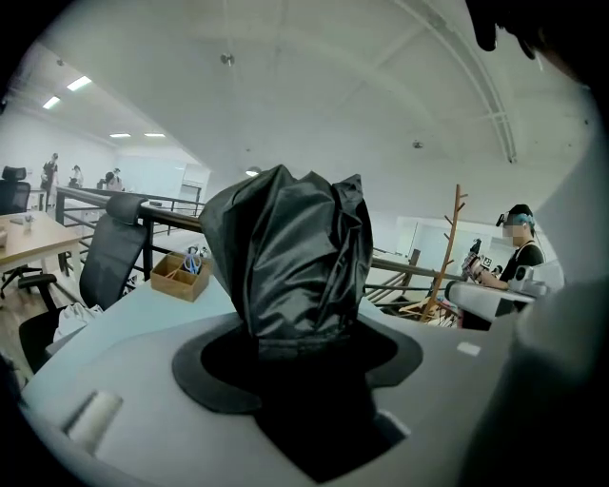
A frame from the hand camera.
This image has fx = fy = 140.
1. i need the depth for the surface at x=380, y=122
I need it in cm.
Around 229.3 cm.
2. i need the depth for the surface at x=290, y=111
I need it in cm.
Around 259.2 cm.
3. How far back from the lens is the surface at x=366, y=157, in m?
Around 3.694 m.
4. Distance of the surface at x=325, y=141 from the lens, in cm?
Around 347.9 cm.
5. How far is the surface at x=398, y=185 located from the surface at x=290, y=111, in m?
Around 3.647 m.
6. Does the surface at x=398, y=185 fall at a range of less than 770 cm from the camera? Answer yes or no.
Yes.
